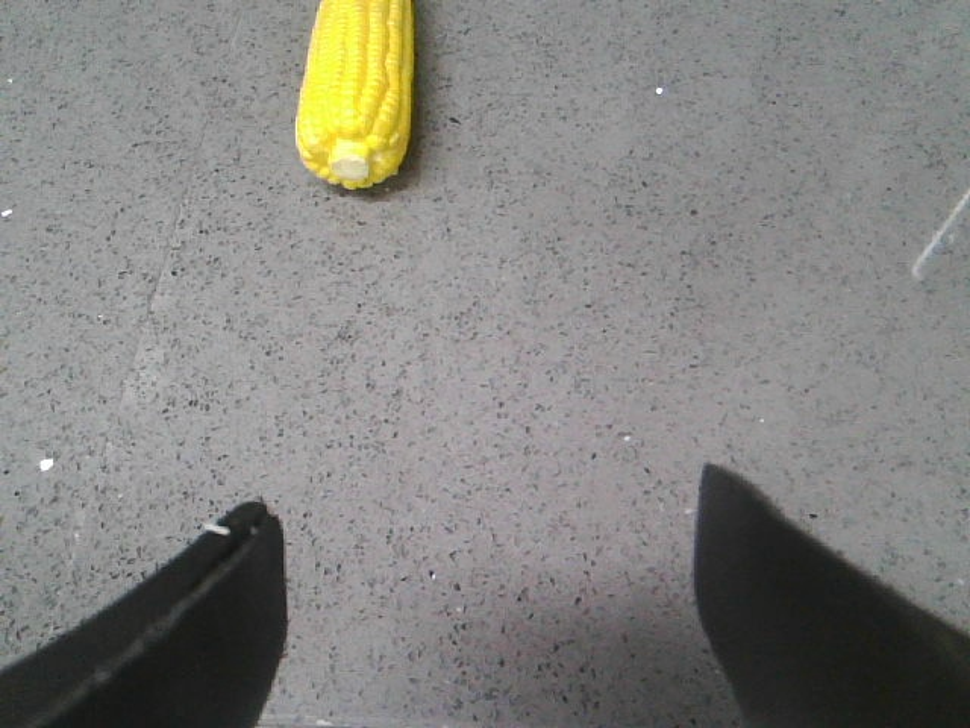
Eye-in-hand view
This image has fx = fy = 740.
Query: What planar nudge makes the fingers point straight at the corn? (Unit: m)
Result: left 0.057, then up 0.065
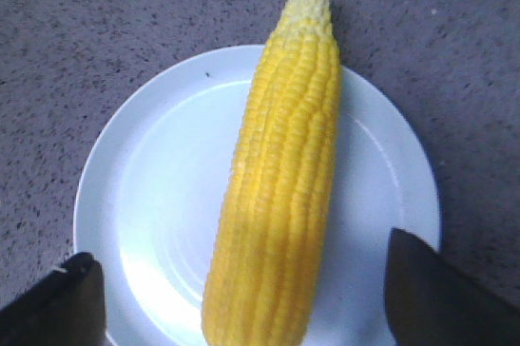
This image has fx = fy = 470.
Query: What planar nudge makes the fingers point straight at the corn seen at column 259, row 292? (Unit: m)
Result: right 0.005, then down 0.056
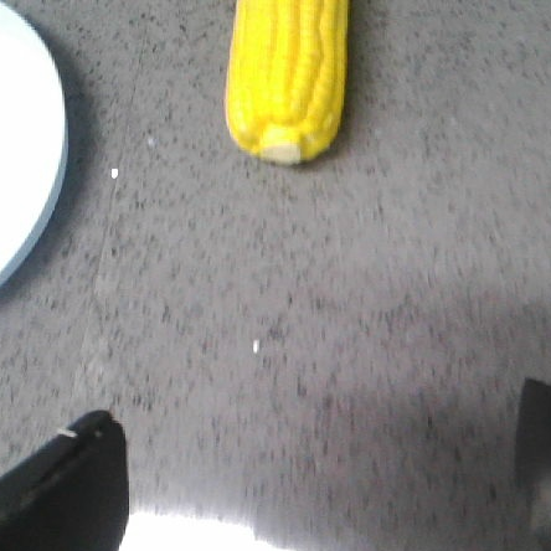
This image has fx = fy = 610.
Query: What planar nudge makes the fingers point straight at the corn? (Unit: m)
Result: left 0.015, then up 0.063
